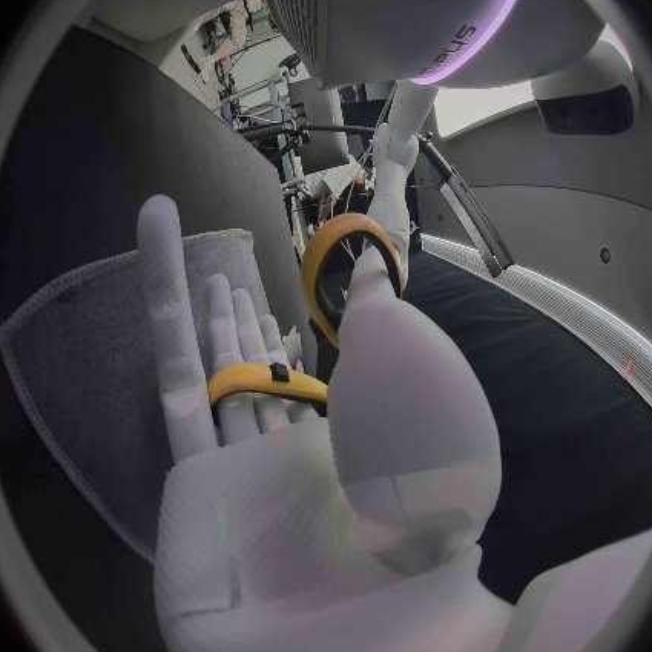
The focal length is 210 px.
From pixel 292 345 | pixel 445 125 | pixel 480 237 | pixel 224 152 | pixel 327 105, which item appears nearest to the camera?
pixel 224 152

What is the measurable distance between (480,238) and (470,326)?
2.733ft

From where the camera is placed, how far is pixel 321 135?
1.19m

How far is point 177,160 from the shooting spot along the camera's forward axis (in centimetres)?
15.0

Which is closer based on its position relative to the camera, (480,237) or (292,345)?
(292,345)

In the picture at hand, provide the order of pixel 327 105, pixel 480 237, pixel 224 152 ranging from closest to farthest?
pixel 224 152 → pixel 480 237 → pixel 327 105

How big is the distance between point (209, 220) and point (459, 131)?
2215 millimetres

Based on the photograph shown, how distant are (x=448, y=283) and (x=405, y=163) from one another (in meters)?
1.66

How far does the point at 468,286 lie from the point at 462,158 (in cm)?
103.9

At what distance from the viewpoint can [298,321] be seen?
61.7 centimetres

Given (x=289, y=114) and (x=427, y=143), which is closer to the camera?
(x=427, y=143)

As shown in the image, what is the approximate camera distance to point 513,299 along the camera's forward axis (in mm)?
1281

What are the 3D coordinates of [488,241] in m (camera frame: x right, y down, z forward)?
(0.596, -0.250, 0.591)

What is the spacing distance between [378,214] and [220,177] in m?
0.34

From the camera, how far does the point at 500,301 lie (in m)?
1.33

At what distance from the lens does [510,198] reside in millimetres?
1120

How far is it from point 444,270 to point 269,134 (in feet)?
6.65

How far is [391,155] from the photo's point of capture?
1.499 ft

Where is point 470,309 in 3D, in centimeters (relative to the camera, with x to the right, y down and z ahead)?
(114.8, -10.8, 140.0)

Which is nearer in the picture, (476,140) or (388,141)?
(388,141)

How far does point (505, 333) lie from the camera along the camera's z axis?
1.08 m

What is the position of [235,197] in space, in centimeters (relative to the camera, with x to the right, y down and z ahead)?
(-14.5, -16.3, 28.7)

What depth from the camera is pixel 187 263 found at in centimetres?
16.1
